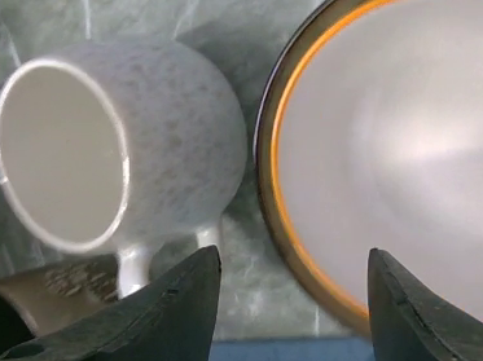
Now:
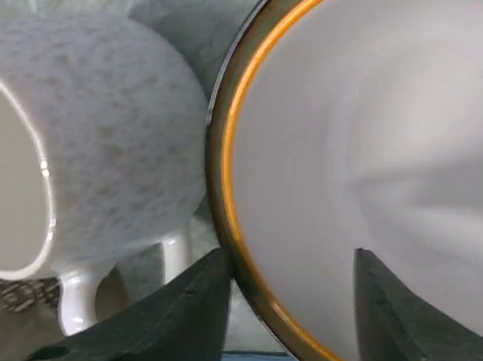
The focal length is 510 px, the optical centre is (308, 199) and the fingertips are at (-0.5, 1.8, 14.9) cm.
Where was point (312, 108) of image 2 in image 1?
[343, 105]
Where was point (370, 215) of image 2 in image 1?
[390, 199]
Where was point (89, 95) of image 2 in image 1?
[159, 95]
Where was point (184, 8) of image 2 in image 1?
[223, 36]
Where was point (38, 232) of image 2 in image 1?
[111, 206]
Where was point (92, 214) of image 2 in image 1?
[156, 192]
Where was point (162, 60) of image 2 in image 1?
[210, 74]
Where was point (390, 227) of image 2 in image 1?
[407, 210]
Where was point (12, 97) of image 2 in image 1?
[101, 94]
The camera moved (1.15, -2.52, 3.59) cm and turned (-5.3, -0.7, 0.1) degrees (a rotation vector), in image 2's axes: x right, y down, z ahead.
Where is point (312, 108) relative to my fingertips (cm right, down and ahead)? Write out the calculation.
Same point in image 1: (343, 105)
Lens distortion: small
Corrected for the turn = (343, 105) rotated by (5.3, 0.7, -0.1) degrees = (350, 55)
Parallax in y = 55 - 108 = -53 px
Pixels from centre = 55 - 199 = -144 px
Depth = (focal length * move down - pixels from centre * move ahead) / parallax = (510 * (-2.52) - (-144) * 3.59) / (-53) = (-1285.2 - (-516.96)) / (-53) = -768.24 / (-53) = 14.5 cm
Right of the camera = (x - centre x) * depth / focal length = (312 - 308) * 14.5 / 510 = 0.1 cm
Down from the camera = (y - centre y) * depth / focal length = (108 - 199) * 14.5 / 510 = -2.6 cm
Offset = (right, down, depth) - fingertips = (0.1, -2.6, 14.5) - (-0.5, 1.8, 14.9) = (0.6, -4.4, -0.4) cm
Would the fingertips close on that exact spot? no
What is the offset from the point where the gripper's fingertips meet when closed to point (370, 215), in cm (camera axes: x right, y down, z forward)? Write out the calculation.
Same point in image 1: (390, 199)
Lens distortion: small
Corrected for the turn = (390, 199) rotated by (5.3, 0.7, -0.1) degrees = (397, 151)
Parallax in y = 151 - 215 = -64 px
Pixels from centre = 151 - 199 = -48 px
Depth = (focal length * move down - pixels from centre * move ahead) / parallax = (510 * (-2.52) - (-48) * 3.59) / (-64) = (-1285.2 - (-172.32)) / (-64) = -1112.88 / (-64) = 17.4 cm
Right of the camera = (x - centre x) * depth / focal length = (370 - 308) * 17.4 / 510 = 2.1 cm
Down from the camera = (y - centre y) * depth / focal length = (215 - 199) * 17.4 / 510 = 0.5 cm
Offset = (right, down, depth) - fingertips = (2.1, 0.5, 17.4) - (-0.5, 1.8, 14.9) = (2.6, -1.3, 2.5) cm
Would the fingertips close on that exact spot? no
